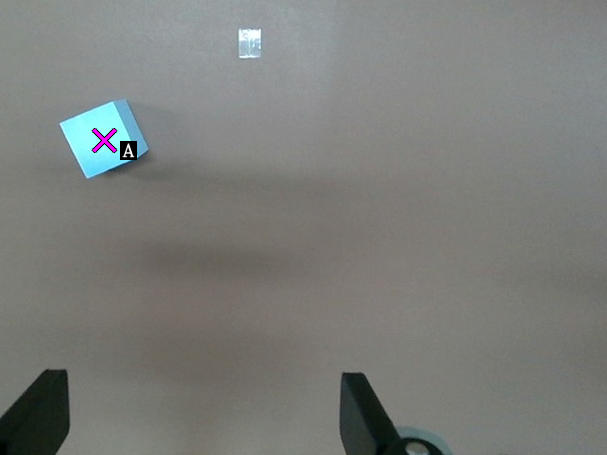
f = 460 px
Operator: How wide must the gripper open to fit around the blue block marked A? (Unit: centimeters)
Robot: 7.3
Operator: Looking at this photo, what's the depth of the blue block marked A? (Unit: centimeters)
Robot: 46.8
